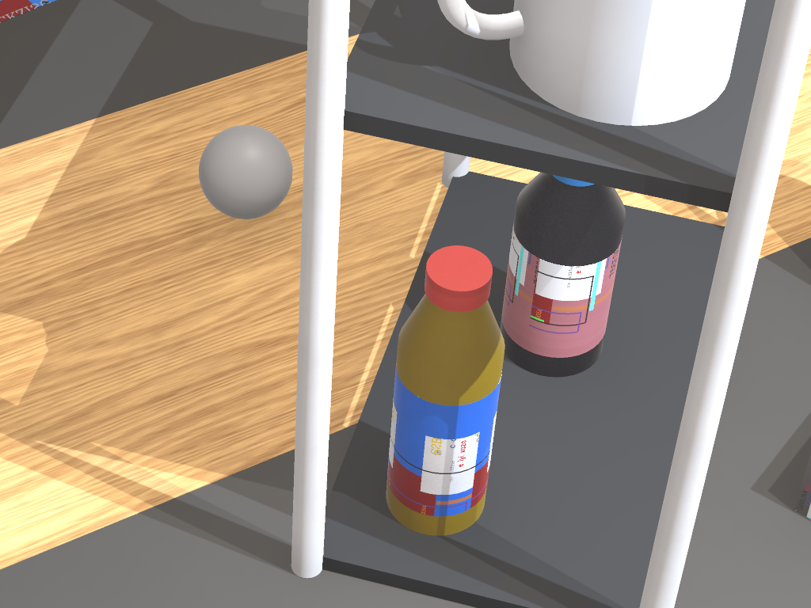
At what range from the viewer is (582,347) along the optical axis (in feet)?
3.595

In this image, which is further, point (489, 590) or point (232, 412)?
point (232, 412)

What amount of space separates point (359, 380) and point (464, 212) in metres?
0.141

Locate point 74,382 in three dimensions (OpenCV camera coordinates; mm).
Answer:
(-175, 42, 1097)

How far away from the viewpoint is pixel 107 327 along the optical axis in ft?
3.700

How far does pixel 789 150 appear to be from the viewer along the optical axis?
127.0 cm

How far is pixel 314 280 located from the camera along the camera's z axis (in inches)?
34.36

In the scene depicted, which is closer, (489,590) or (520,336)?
(489,590)

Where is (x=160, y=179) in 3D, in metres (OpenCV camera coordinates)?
(-0.144, -0.073, 1.217)

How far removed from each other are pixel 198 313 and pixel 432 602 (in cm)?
23.0

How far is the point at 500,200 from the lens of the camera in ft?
3.957

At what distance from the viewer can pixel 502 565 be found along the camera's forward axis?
1013mm

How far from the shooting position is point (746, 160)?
77.4 cm

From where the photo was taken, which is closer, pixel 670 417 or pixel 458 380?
pixel 458 380

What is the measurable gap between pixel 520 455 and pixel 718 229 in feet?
0.714

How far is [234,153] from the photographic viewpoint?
116.0 cm

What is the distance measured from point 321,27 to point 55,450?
365mm
